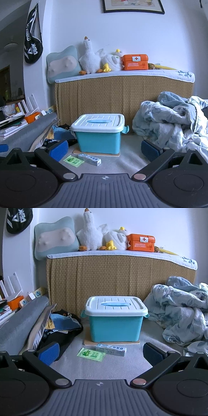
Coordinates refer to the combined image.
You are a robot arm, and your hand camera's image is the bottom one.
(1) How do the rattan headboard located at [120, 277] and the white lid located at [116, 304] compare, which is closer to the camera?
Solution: Should be the white lid.
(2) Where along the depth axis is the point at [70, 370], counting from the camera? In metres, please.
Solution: The depth is 0.409 metres.
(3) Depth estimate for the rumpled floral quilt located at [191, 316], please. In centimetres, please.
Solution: Its depth is about 49.8 centimetres.
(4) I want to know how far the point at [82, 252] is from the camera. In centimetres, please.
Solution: Close to 74.1 centimetres.
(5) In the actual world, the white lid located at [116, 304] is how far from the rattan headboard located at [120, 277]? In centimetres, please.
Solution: Straight line: 29.2 centimetres.
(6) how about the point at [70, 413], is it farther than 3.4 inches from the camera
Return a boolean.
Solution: false
